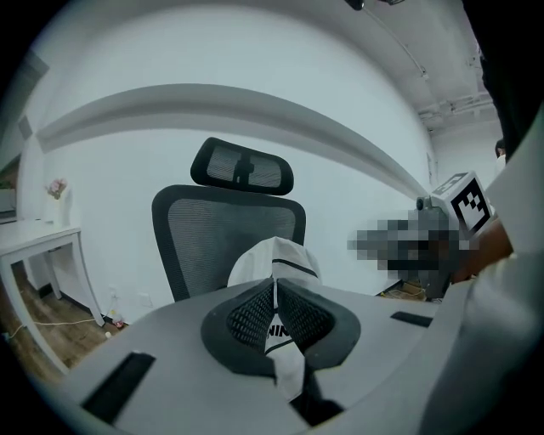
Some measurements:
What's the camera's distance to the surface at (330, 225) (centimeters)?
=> about 68.1 cm
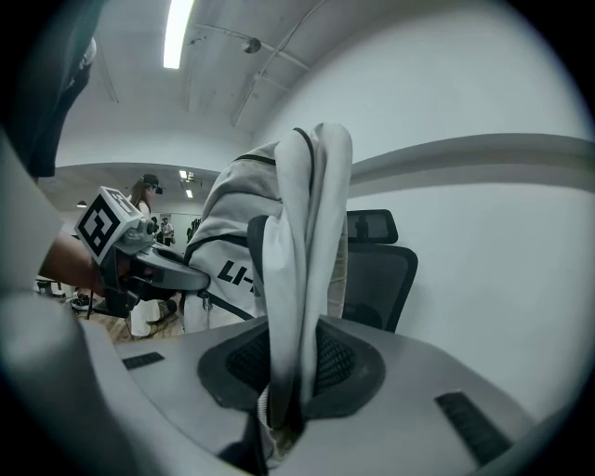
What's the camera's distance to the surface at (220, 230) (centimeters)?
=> about 17.2 cm
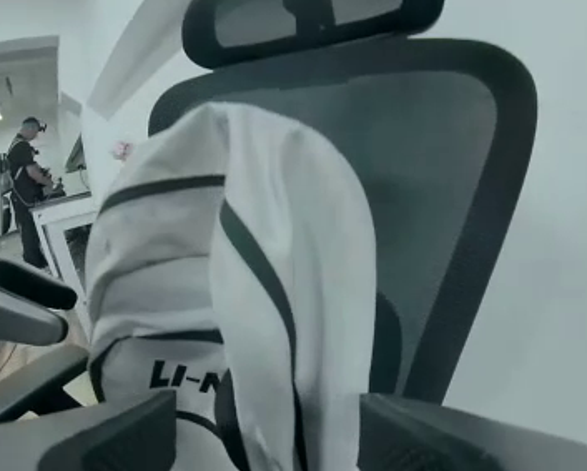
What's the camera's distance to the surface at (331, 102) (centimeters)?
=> about 28.4 cm
